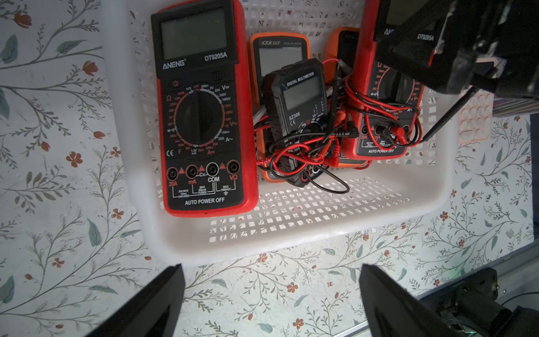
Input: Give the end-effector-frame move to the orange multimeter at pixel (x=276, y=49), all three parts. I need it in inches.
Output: 0.3 in to the right, 4.1 in up, 7.9 in forward
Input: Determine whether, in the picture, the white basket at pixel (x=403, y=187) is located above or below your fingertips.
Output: above
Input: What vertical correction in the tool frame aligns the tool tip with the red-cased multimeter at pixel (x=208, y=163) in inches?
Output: 0.7 in up
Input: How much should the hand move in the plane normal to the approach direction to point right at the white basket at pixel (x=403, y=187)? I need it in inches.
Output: 7.8 in to the right, 2.4 in down
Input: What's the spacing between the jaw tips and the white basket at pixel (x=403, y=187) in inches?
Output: roughly 10.6 in
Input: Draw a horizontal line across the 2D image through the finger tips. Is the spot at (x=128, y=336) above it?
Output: no
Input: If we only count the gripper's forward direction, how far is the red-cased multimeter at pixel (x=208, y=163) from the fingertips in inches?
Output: roughly 3.4 in
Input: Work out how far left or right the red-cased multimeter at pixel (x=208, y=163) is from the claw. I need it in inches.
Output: 2.1 in to the left
